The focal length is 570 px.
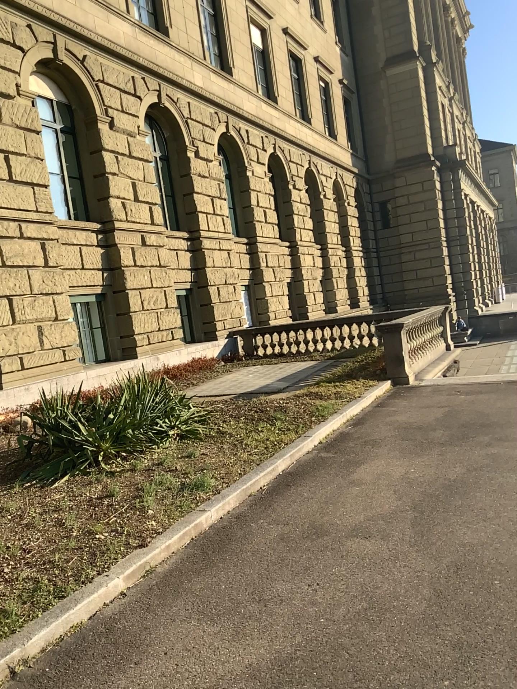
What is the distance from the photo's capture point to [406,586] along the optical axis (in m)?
3.01

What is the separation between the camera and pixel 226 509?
447 centimetres

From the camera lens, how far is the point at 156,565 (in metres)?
3.61

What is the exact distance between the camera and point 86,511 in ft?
14.4

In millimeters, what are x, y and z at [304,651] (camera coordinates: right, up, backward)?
(210, -1408, -2557)

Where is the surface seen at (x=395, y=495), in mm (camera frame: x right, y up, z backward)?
(1062, -1214, -4379)

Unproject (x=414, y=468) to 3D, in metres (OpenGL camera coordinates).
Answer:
(1.35, -1.13, -4.91)

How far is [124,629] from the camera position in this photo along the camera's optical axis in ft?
9.56

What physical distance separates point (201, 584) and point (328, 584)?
74 cm

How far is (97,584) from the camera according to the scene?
337 centimetres

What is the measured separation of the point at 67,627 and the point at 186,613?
614 millimetres

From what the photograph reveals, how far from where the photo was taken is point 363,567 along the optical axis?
3291 millimetres

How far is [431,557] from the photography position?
130 inches

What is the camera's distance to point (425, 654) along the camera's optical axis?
2.45m
